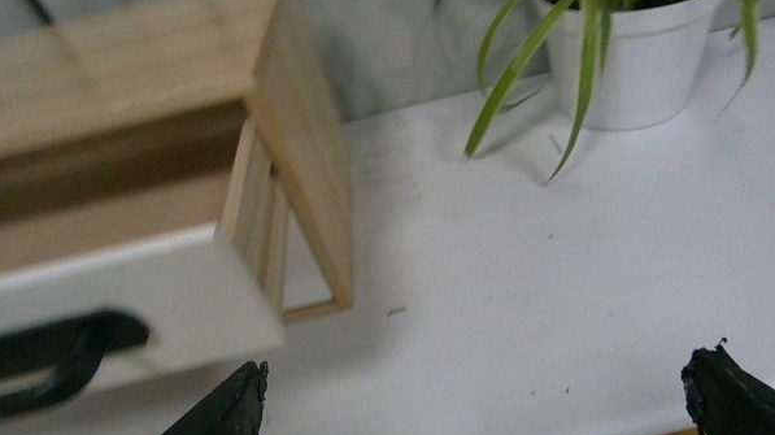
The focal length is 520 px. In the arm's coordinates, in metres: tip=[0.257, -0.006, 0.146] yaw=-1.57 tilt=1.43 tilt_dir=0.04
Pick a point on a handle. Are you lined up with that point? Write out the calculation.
Handle: at (96, 334)
Spot straight below the gripper: below the image
Error right in the image ~ -0.167 m
Error up in the image ~ 0.090 m
Image right, in the arm's axes = (cos(yaw), sin(yaw)) = (cos(-1.57), sin(-1.57)) = (0.001, -1.000)
Image up, in the arm's axes = (-sin(yaw), cos(yaw)) = (1.000, 0.001)
Move = error right * image right + error up * image up = -0.167 * (0.001, -1.000) + 0.090 * (1.000, 0.001) = (0.090, 0.167) m
Goal = tip + move = (0.257, -0.006) + (0.090, 0.167) = (0.347, 0.161) m
Distance to move = sqrt(0.090**2 + 0.167**2) = 0.190 m
Lined up (within 0.02 m)? 0.190 >= 0.02, so no
